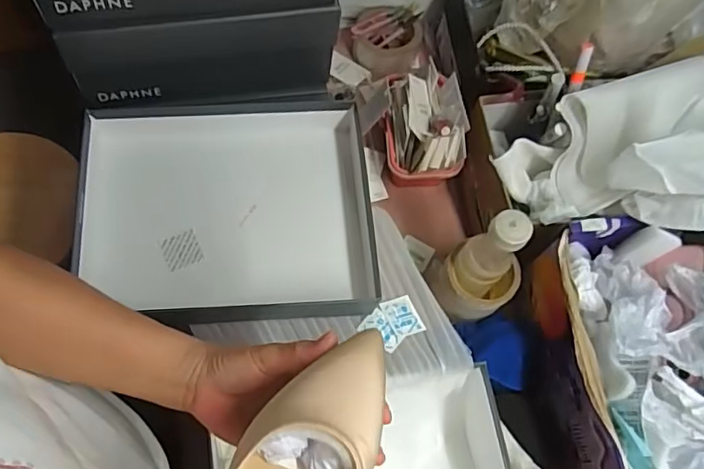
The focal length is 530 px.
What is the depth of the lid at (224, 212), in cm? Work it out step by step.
Endpoints: (76, 212), (371, 212)
Actual size: about 32.6 cm
Size in the image = 371 - 76 = 295 px
Depth = focal length * actual size / size in the image = 530 * 32.6 / 295 = 58.6 cm
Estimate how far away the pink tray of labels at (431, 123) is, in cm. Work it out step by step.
Endpoints: (430, 62), (429, 182)
Actual size: about 16.7 cm
Size in the image = sqrt((430 - 429)^2 + (182 - 62)^2) = 120 px
Depth = focal length * actual size / size in the image = 530 * 16.7 / 120 = 73.8 cm
